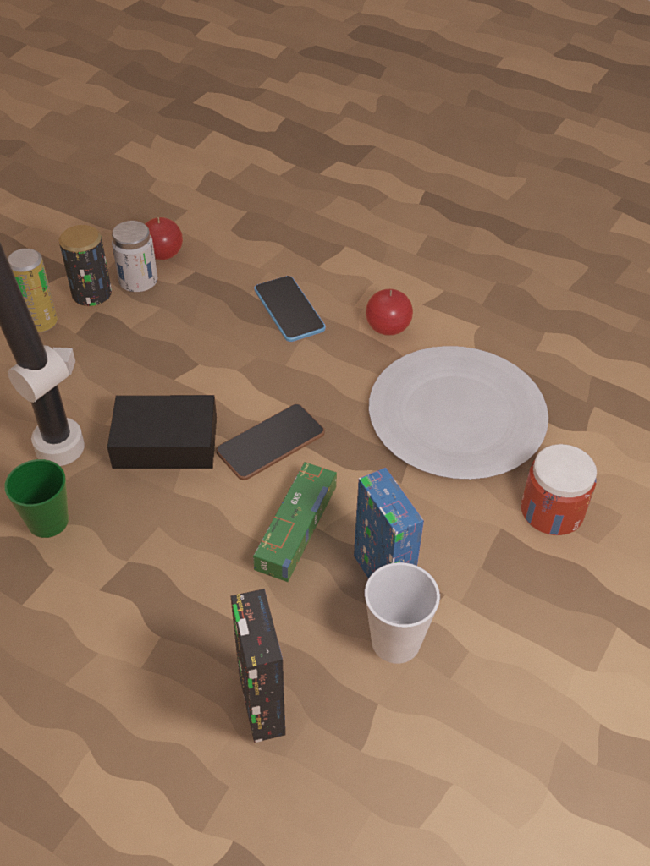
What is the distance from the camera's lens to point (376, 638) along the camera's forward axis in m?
1.207

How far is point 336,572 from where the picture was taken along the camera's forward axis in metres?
1.323

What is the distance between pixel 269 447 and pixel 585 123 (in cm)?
106.1

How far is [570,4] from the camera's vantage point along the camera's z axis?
2.359 metres

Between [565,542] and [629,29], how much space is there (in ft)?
4.794

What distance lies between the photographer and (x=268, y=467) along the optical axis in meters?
1.435

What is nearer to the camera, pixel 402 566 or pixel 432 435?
pixel 402 566

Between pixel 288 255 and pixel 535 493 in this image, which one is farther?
pixel 288 255

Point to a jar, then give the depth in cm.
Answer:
(134, 256), 161.4 cm

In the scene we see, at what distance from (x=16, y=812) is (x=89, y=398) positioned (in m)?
0.624

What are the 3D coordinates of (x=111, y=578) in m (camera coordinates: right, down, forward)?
(-0.279, 0.191, 1.312)

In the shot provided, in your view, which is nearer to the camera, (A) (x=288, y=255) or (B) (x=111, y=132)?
(A) (x=288, y=255)

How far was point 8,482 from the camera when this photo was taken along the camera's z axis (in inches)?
51.48

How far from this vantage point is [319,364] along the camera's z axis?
1.573 metres

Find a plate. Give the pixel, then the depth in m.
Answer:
(458,412), 1.506 m

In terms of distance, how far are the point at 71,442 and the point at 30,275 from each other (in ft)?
0.942

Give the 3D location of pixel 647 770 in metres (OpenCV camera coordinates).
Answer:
(0.370, 0.388, 1.153)

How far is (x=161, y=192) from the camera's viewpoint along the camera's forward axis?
1.860 meters

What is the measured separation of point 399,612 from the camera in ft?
4.137
